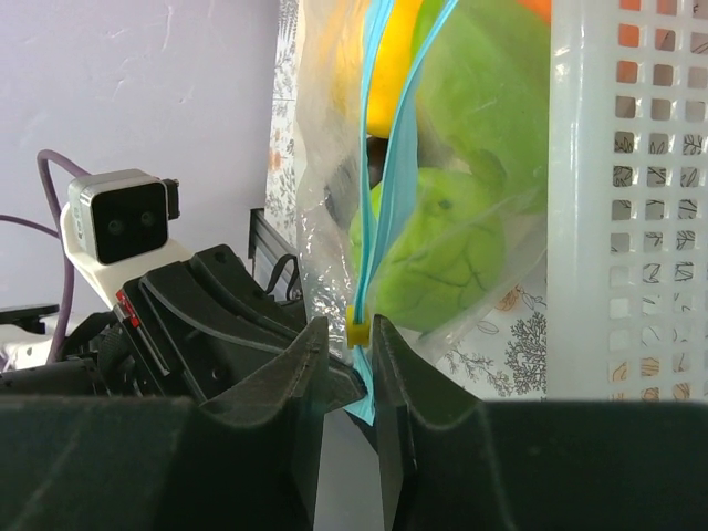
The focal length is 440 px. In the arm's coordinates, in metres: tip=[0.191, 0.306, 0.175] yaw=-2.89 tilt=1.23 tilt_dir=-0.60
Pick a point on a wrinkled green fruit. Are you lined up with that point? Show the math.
Wrinkled green fruit: at (444, 264)
Going straight down, the gripper lands at: (359, 325)
Offset right in the picture ≈ -0.007 m, after correcting for the viewing angle (in raw pixels, the point is right of the landing spot)
Offset up in the picture ≈ 0.019 m
Picture right, in the arm's axes = (cos(yaw), sin(yaw)) = (cos(-2.89), sin(-2.89)) = (-0.969, -0.249)
Picture up, in the arm's axes = (-sin(yaw), cos(yaw)) = (0.249, -0.969)
Move = offset right · picture right + offset up · picture up = -0.007 · (-0.969, -0.249) + 0.019 · (0.249, -0.969) = (0.012, -0.017) m
Goal = tip + move = (0.191, 0.306) + (0.012, -0.017) = (0.203, 0.289) m
Length of the move = √(0.012² + (-0.017)²) = 0.021 m
Lined up (within 0.02 m)? 0.021 ≥ 0.02, so no
